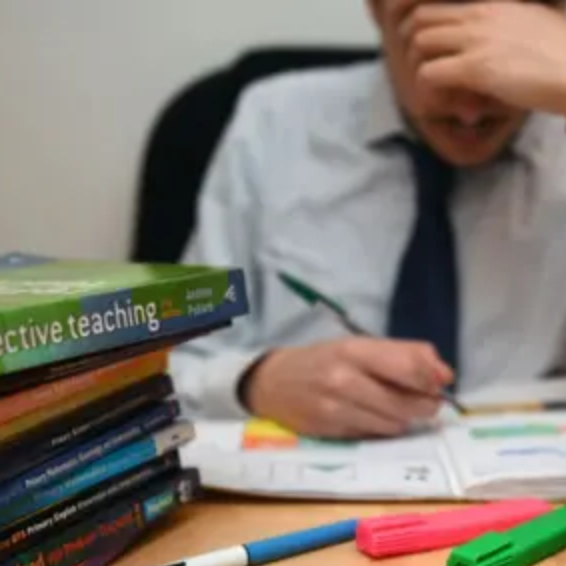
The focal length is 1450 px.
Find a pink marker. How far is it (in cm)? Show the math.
Pixel: (441, 527)
Edge pixels: (357, 543), (551, 507)
Apparent span = √((551 − 357)² + (543 − 507)²) = 197 px
Physical span ≈ 10.3 cm
Distance from the camera = focal length × physical span / apparent span = 1450 × 10.3 / 197 = 75.8 cm
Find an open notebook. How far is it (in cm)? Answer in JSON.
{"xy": [423, 459], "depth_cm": 87.5}
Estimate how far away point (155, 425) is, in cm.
77.3
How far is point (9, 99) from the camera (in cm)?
127.1
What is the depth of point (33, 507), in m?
0.694
